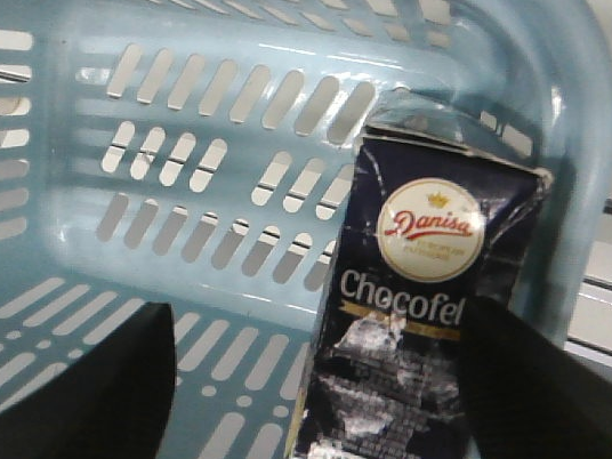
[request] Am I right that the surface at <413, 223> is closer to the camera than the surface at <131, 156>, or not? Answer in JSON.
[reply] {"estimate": true}
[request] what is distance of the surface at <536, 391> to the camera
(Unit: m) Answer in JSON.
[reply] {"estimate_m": 0.086}
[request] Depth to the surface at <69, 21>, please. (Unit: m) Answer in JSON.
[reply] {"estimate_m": 0.298}
